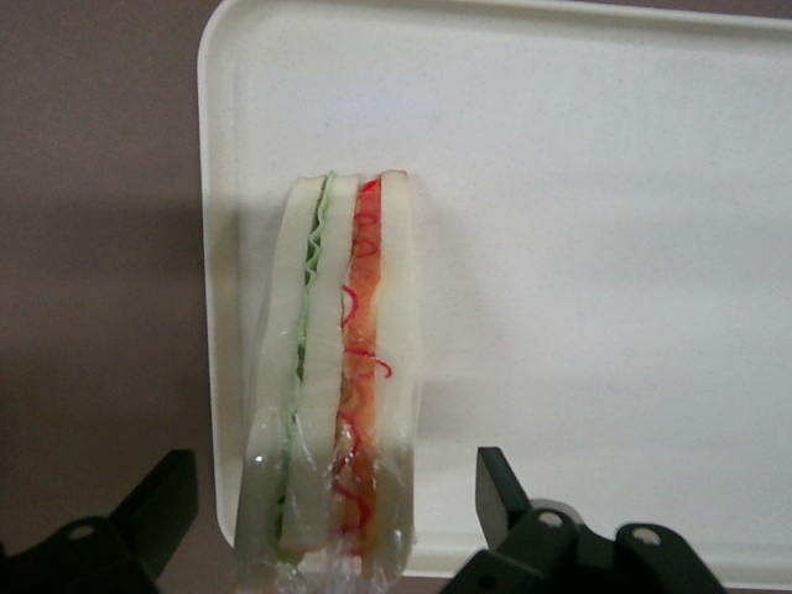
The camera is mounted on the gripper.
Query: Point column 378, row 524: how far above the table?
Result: 10 cm
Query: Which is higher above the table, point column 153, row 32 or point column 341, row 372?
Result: Point column 341, row 372
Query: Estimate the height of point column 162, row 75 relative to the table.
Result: 0 cm
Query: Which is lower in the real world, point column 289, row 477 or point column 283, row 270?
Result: Point column 283, row 270
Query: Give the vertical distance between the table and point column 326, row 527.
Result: 10 cm
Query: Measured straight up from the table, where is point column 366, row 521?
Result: 10 cm
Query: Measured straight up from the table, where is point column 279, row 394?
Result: 7 cm
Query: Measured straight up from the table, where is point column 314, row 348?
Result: 6 cm
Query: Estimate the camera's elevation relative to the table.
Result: 21 cm
